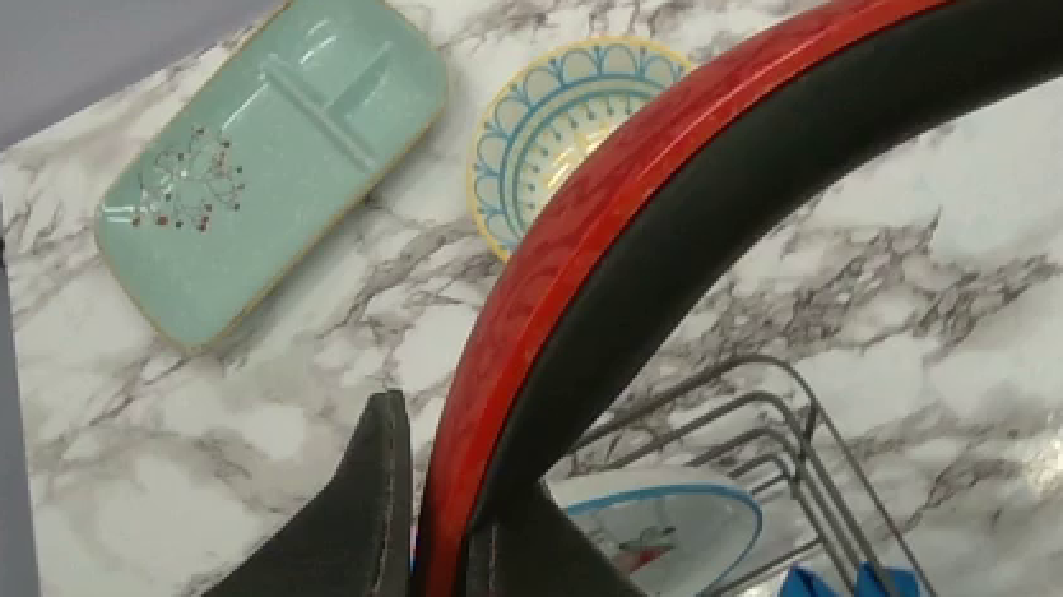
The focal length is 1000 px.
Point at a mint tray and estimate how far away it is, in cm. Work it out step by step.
Location: (274, 154)
Edge pixels: (131, 295), (407, 19)
Size in pixels = sqrt((407 - 131)^2 + (295 - 19)^2) = 390 px
True size: about 22.0 cm
Depth = focal length * true size / size in pixels = 1000 * 22.0 / 390 = 56.4 cm
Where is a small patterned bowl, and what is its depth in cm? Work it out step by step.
Location: (572, 126)
Edge pixels: (469, 209), (636, 37)
Size in pixels = sqrt((636 - 469)^2 + (209 - 37)^2) = 240 px
True size: about 11.3 cm
Depth = focal length * true size / size in pixels = 1000 * 11.3 / 240 = 47.1 cm
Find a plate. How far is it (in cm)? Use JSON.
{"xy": [674, 521], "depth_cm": 35.9}
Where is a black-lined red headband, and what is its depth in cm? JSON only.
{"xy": [763, 105], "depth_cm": 9.6}
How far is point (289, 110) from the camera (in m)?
0.581
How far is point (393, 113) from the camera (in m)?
0.559
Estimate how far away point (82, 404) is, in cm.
58.2
